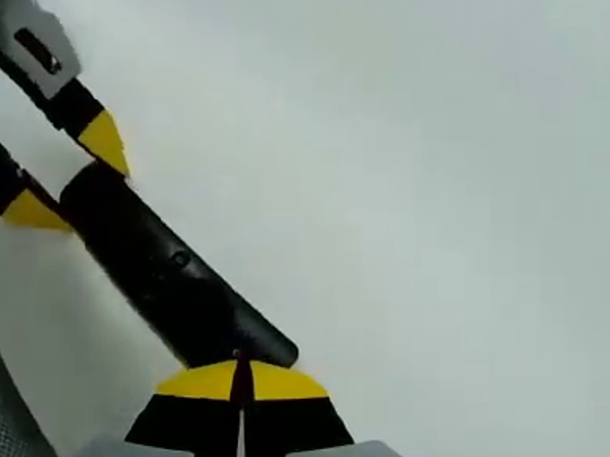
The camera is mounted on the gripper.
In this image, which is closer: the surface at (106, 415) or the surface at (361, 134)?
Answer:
surface at (106, 415)
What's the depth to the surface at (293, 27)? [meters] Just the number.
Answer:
0.213
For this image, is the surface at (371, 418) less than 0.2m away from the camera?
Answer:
yes
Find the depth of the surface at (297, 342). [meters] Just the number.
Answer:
0.147
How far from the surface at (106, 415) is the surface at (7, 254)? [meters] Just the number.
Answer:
0.124
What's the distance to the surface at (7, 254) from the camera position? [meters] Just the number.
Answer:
0.150
